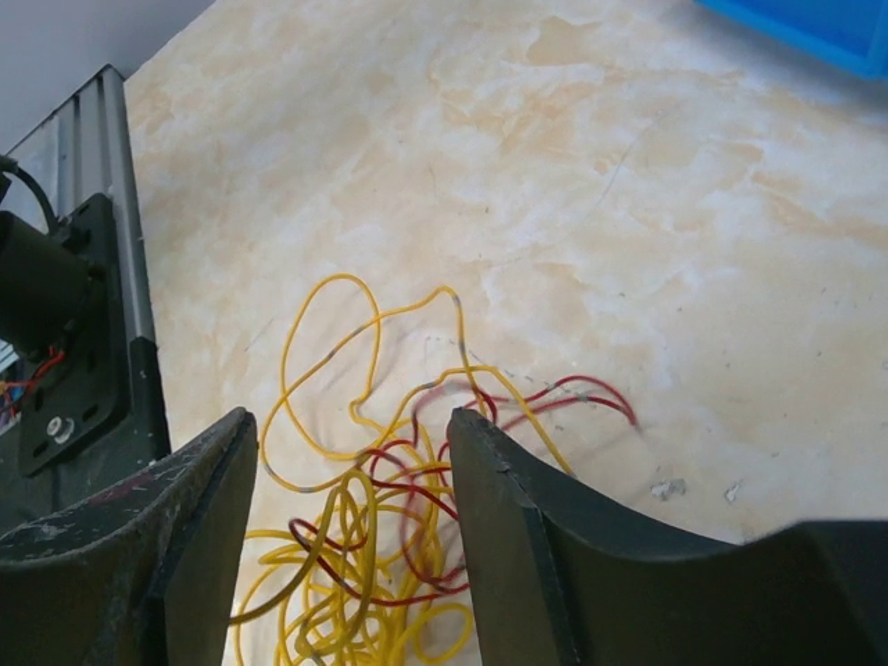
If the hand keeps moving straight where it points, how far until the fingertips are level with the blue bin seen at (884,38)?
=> Approx. 75 mm.
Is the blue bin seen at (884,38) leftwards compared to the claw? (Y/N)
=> N
